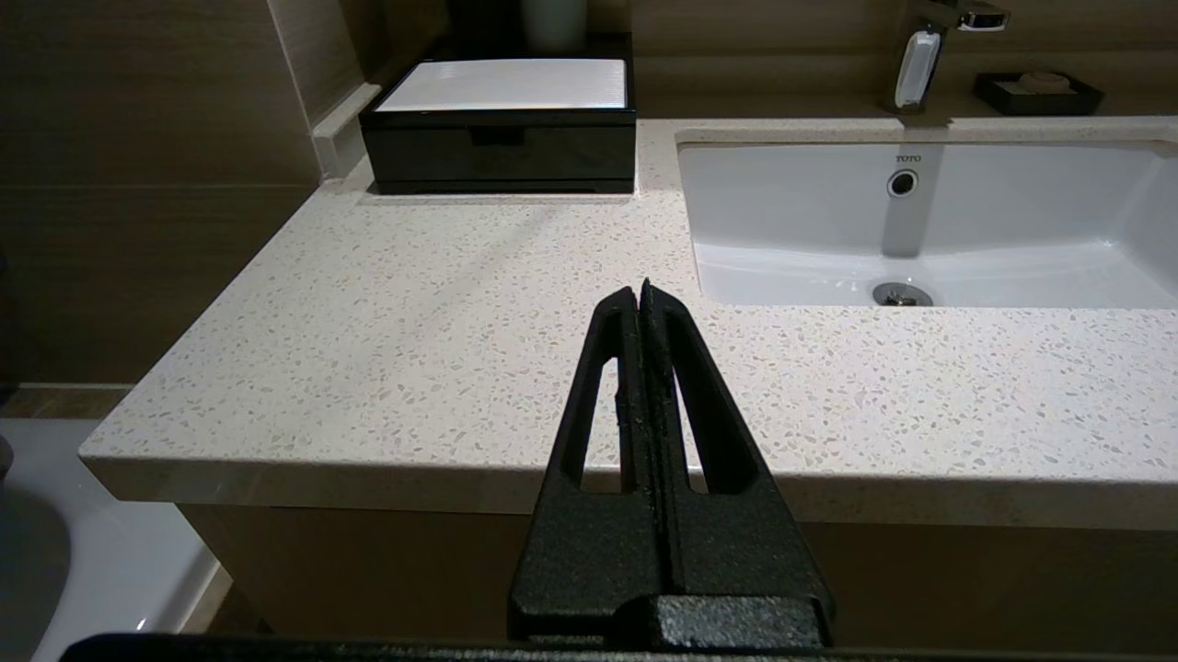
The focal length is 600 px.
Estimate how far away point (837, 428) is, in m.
0.297
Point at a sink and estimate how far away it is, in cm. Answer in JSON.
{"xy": [1086, 211], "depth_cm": 61.0}
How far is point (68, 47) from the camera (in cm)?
47.1
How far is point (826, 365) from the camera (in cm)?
33.2
